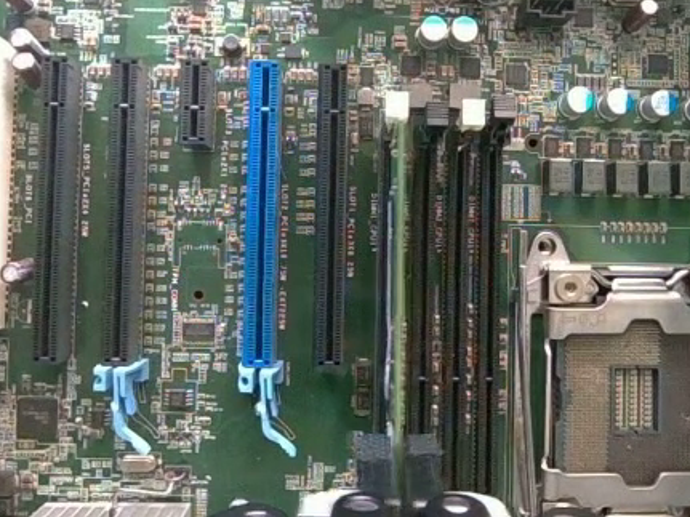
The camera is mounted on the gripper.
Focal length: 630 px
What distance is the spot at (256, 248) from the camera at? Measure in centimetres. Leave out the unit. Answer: 18.8
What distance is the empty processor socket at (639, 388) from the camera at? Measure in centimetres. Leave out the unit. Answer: 19.7
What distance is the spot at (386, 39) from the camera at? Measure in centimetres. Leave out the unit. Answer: 19.5
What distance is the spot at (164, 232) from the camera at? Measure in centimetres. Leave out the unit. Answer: 19.5
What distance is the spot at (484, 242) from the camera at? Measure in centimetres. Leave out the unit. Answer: 19.3
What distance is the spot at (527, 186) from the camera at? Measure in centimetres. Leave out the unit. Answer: 19.6
